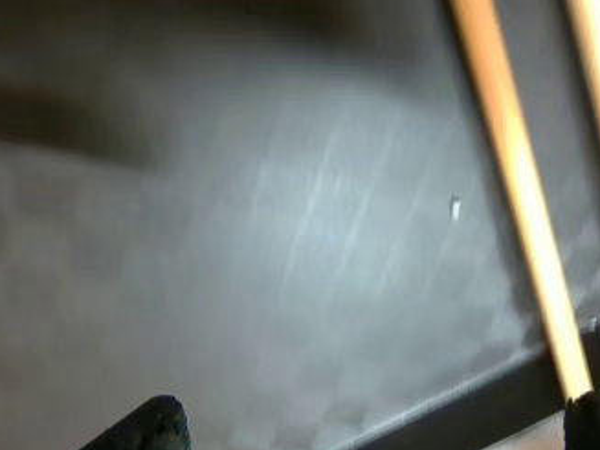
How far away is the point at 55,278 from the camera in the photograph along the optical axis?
146 millimetres

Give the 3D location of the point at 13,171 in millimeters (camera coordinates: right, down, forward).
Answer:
(-59, -11, 133)

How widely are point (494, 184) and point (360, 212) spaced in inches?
1.36

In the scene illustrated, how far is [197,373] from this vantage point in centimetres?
16.3

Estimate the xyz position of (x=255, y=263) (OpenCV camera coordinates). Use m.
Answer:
(-0.010, 0.009, 0.149)

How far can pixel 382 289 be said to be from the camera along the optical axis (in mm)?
156

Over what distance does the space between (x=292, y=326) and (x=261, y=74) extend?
2.63 inches

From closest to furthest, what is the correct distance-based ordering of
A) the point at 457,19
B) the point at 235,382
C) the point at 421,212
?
the point at 457,19
the point at 421,212
the point at 235,382

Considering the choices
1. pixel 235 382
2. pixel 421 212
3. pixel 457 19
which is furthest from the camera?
pixel 235 382

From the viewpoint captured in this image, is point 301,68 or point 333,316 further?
point 333,316

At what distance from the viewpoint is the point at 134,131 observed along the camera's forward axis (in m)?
0.131

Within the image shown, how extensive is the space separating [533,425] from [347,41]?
11.8 cm

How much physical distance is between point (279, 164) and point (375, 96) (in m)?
0.026

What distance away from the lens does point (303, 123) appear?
133 millimetres

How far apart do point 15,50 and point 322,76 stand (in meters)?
0.059

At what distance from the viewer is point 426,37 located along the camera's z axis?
0.126m

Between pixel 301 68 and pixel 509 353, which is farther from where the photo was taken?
pixel 509 353

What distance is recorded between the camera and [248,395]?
16.9cm

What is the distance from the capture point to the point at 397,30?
12.4 centimetres

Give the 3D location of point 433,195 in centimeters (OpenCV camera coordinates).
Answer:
(3.3, -0.7, 14.4)

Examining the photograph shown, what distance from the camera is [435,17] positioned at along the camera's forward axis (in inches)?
4.87

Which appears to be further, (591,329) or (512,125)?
(591,329)

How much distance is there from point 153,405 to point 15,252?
2.76 inches
